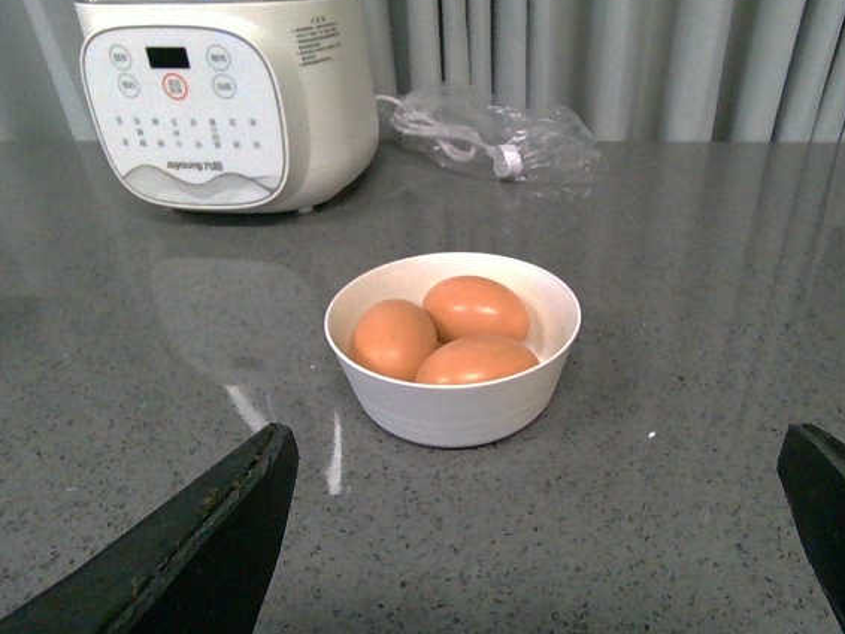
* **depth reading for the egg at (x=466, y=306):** 292 mm
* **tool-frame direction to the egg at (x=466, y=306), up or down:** Down
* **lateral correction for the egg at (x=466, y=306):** Left
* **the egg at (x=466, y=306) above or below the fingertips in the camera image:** Above
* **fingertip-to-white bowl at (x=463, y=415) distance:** 141 mm
